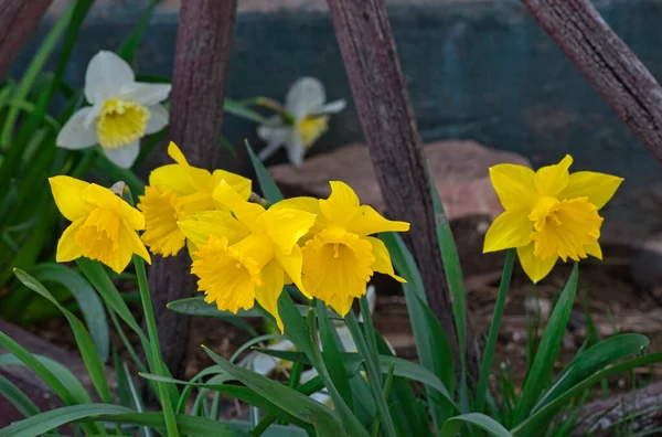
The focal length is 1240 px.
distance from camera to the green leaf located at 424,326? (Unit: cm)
83.2
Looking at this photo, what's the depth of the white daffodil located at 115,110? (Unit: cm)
97.8
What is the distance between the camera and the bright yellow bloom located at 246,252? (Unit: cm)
62.1
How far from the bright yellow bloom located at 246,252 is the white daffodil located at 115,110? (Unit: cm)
39.2
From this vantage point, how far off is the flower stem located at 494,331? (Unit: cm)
74.4
